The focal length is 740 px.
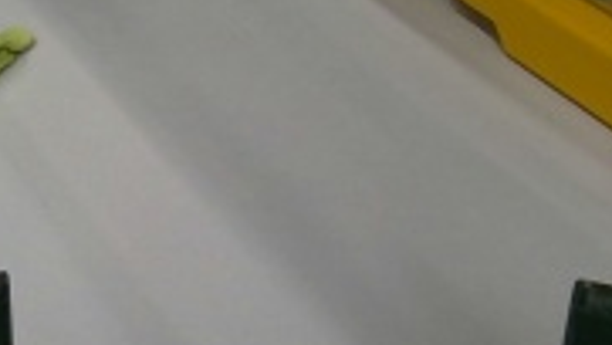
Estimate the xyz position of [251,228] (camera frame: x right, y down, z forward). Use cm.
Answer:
(-1.7, 1.7, 22.1)

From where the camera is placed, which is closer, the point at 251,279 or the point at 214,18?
the point at 251,279

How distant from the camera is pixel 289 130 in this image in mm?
247

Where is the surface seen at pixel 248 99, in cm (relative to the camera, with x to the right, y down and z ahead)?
(-2.0, -2.4, 25.6)

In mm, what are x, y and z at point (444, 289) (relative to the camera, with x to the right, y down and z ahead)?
(38, 33, 210)

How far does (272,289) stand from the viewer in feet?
0.68

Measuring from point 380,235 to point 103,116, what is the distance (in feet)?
0.34

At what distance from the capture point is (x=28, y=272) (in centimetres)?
20.9

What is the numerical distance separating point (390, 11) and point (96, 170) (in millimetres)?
125

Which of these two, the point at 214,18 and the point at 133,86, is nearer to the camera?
the point at 133,86

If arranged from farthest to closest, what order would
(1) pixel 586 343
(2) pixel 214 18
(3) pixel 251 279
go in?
(2) pixel 214 18 > (3) pixel 251 279 > (1) pixel 586 343

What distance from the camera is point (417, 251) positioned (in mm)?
218

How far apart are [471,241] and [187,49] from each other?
123 mm

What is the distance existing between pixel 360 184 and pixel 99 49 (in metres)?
0.11

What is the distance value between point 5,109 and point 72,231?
0.06 meters

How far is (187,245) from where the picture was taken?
216mm

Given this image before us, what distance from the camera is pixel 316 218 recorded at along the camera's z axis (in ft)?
0.74

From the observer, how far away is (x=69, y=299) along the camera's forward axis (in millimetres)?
203

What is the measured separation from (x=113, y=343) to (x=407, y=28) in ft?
0.52

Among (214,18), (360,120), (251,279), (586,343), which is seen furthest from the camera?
(214,18)

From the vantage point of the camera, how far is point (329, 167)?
23.7 centimetres

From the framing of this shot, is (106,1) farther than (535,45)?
Yes

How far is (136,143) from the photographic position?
0.24m
